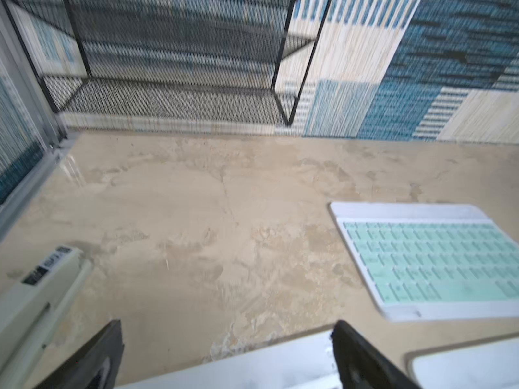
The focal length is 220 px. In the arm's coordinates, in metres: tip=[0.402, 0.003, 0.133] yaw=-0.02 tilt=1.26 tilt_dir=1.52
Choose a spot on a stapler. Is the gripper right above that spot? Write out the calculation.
Stapler: at (30, 296)
Where the gripper would land: (219, 362)
Error right in the picture ≈ -0.144 m
Error up in the picture ≈ 0.030 m
Picture right, in the arm's axes = (cos(yaw), sin(yaw)) = (cos(-0.02), sin(-0.02)) = (1.000, -0.020)
Picture up, in the arm's axes = (-sin(yaw), cos(yaw)) = (0.020, 1.000)
Move = error right × picture right + error up × picture up = -0.144 × (1.000, -0.020) + 0.030 × (0.020, 1.000) = (-0.143, 0.033) m
Target = tip + move = (0.402, 0.003) + (-0.143, 0.033) = (0.259, 0.036) m
Length of the move = √((-0.143)² + 0.033²) = 0.147 m
Lined up (within 0.02 m)? 0.147 ≥ 0.02, so no
